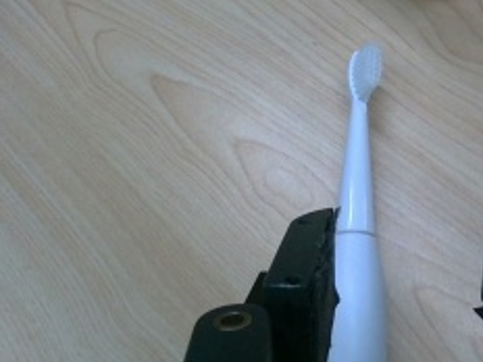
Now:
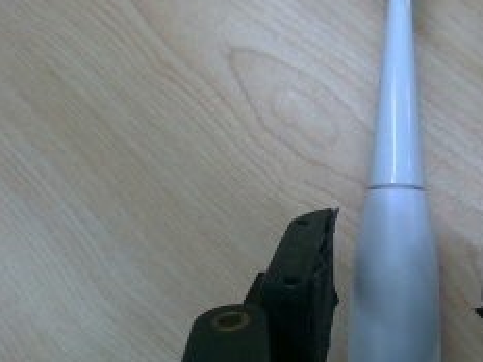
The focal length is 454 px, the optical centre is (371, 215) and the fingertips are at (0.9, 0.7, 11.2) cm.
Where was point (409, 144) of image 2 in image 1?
[364, 203]
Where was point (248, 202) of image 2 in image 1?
[242, 251]
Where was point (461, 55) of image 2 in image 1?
[406, 144]
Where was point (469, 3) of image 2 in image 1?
[411, 109]
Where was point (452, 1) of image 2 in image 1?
[399, 108]
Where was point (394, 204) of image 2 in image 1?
[353, 245]
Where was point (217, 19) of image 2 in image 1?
[228, 120]
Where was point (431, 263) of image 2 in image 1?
[383, 293]
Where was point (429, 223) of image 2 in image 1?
[381, 263]
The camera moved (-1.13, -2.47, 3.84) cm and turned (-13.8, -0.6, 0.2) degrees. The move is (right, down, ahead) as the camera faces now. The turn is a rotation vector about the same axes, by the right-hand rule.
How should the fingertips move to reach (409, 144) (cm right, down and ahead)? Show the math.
In image 1: (364, 203)
Lens distortion: small
Corrected for the turn = (364, 203) rotated by (13.8, 0.6, -0.2) degrees = (368, 91)
Parallax in y = 91 - 144 = -53 px
Pixels from centre = 91 - 215 = -124 px
Depth = (focal length * move down - pixels from centre * move ahead) / parallax = (454 * (-2.47) - (-124) * 3.84) / (-53) = (-1121.38 - (-476.16)) / (-53) = -645.22 / (-53) = 12.2 cm
Right of the camera = (x - centre x) * depth / focal length = (409 - 371) * 12.2 / 454 = 1.0 cm
Down from the camera = (y - centre y) * depth / focal length = (144 - 215) * 12.2 / 454 = -1.9 cm
From the fingertips = (right, down, depth) - fingertips = (1.0, -1.9, 12.2) - (0.9, 0.7, 11.2) = (0.1, -2.6, 1.0) cm
Between the fingers? no
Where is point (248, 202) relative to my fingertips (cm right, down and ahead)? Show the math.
In image 1: (242, 251)
Lens distortion: small
Corrected for the turn = (242, 251) rotated by (13.8, 0.6, -0.2) degrees = (246, 141)
Parallax in y = 141 - 202 = -61 px
Pixels from centre = 141 - 215 = -74 px
Depth = (focal length * move down - pixels from centre * move ahead) / parallax = (454 * (-2.47) - (-74) * 3.84) / (-61) = (-1121.38 - (-284.16)) / (-61) = -837.22 / (-61) = 13.7 cm
Right of the camera = (x - centre x) * depth / focal length = (248 - 371) * 13.7 / 454 = -3.7 cm
Down from the camera = (y - centre y) * depth / focal length = (202 - 215) * 13.7 / 454 = -0.4 cm
From the fingertips = (right, down, depth) - fingertips = (-3.7, -0.4, 13.7) - (0.9, 0.7, 11.2) = (-4.6, -1.1, 2.5) cm
Between the fingers? no
